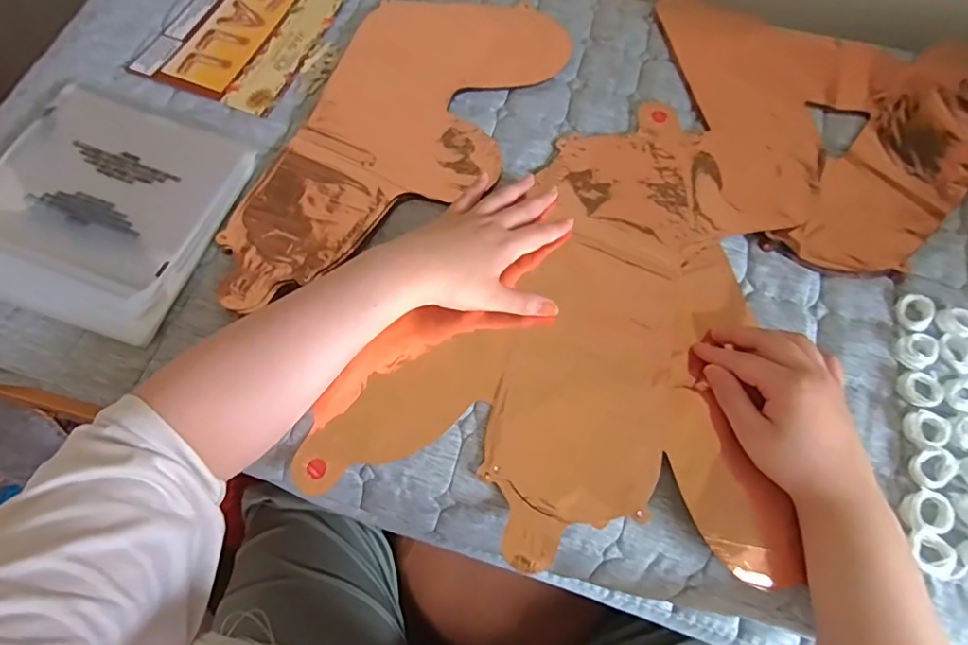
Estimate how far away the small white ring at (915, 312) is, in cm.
46.8
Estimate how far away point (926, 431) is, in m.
0.420
